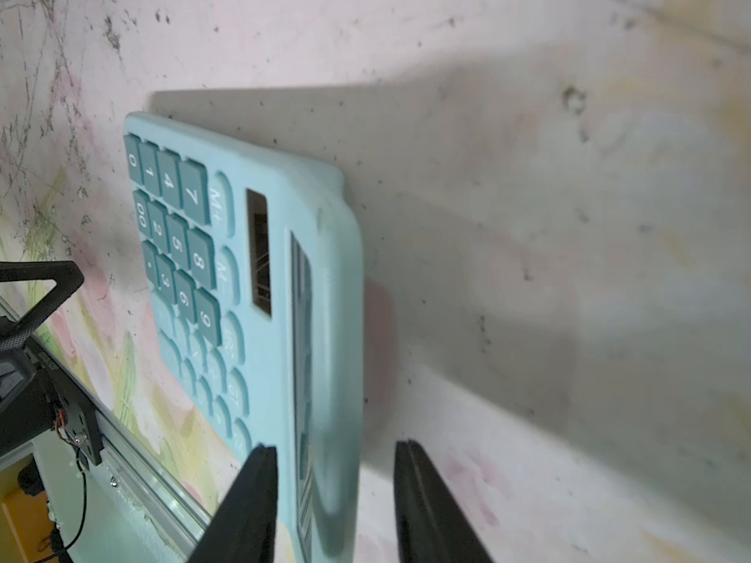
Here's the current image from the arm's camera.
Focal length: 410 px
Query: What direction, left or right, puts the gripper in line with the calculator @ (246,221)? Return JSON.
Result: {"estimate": "left"}
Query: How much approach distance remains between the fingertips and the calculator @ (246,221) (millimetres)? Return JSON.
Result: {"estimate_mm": 35}
